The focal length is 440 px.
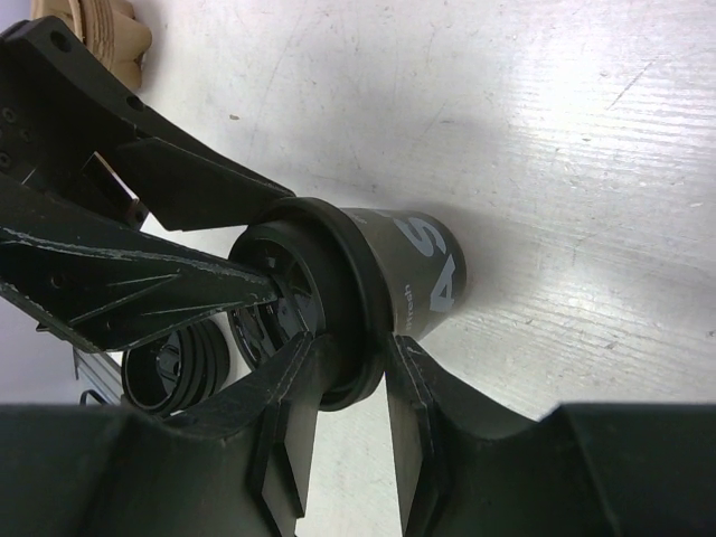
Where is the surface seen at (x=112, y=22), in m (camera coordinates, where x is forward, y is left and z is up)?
(0.351, 0.196, 0.197)

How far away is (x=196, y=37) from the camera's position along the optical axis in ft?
1.152

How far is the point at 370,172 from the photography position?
0.859 ft

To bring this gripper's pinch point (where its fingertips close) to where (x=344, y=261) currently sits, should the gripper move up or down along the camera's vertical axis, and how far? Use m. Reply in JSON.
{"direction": "up", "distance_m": 0.021}

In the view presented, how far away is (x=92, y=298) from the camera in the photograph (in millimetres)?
166

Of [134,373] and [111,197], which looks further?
[134,373]

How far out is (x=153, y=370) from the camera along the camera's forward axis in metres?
0.403

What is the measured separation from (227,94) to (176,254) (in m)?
0.226

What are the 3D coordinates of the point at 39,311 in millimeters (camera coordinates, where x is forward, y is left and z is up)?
(156, 113, -16)

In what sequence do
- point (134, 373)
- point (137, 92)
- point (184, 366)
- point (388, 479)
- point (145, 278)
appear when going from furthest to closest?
point (137, 92) > point (134, 373) > point (184, 366) > point (388, 479) > point (145, 278)

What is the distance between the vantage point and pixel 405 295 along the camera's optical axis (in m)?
0.169

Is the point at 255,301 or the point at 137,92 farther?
the point at 137,92

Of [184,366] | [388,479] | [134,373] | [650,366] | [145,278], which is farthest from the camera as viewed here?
[134,373]

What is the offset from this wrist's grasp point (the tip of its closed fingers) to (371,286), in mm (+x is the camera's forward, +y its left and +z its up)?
(1, -9, 12)

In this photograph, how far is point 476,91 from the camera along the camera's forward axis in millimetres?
212

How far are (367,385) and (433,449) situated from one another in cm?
9.0

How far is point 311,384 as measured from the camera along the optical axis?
0.125 meters

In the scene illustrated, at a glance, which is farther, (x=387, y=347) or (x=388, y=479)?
(x=388, y=479)

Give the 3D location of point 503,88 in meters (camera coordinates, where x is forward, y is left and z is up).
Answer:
(0.203, -0.069, 0.083)

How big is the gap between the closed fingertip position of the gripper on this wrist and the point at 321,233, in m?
0.033

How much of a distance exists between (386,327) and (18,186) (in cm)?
12.6

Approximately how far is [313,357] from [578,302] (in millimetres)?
135

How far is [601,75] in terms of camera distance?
0.581 ft

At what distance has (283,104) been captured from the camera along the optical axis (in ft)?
0.983

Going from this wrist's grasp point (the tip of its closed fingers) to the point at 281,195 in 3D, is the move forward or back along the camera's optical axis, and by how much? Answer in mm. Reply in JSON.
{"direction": "forward", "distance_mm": 49}

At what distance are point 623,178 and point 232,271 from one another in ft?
0.526

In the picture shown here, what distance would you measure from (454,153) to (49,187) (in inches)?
7.11
